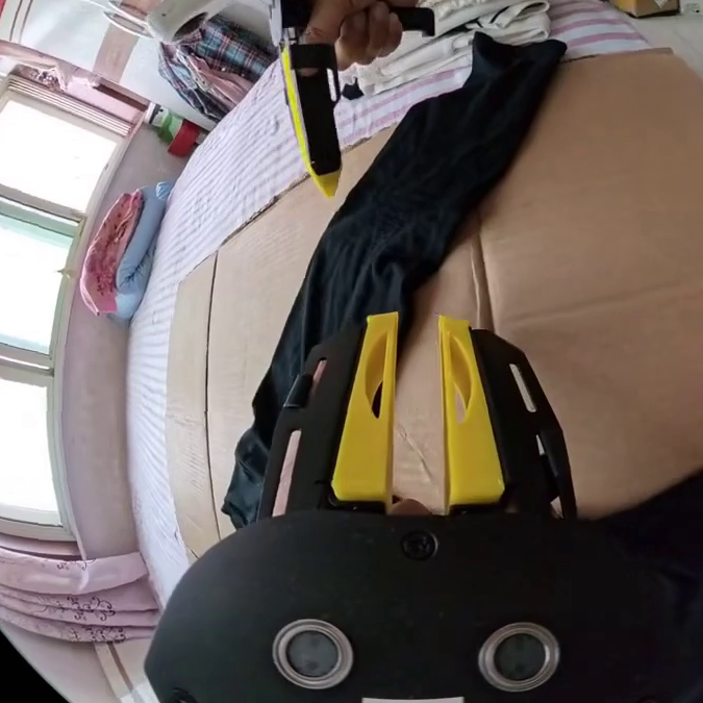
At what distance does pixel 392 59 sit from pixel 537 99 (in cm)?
27.8

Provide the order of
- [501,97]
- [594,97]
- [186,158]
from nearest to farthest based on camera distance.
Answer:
[594,97] < [501,97] < [186,158]

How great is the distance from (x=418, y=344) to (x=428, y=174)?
0.612 ft

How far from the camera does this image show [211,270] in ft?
2.352

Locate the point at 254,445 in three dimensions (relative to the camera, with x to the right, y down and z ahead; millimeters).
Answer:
(-164, 155, 472)

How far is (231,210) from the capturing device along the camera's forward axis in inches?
29.66

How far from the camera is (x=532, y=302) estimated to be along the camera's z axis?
0.210m

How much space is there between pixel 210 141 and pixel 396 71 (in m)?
1.301

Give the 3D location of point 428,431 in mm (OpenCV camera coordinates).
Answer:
(71, 78, 269)

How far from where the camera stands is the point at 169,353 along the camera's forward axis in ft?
2.985

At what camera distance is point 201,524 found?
682 mm

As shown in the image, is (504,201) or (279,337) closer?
(504,201)

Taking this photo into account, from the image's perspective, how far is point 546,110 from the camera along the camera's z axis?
193mm

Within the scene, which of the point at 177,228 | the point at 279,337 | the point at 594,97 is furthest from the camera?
the point at 177,228

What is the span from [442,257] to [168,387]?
3.130ft

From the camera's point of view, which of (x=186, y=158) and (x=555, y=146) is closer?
(x=555, y=146)

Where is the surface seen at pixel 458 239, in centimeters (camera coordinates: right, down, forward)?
(10.3, -11.0, 25.9)

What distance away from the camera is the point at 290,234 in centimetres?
46.8

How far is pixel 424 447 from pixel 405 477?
40 mm

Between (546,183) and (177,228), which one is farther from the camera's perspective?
(177,228)

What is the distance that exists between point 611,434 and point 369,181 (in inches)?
14.81

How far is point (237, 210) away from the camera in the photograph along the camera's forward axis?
716mm

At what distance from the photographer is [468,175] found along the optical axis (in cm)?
24.4
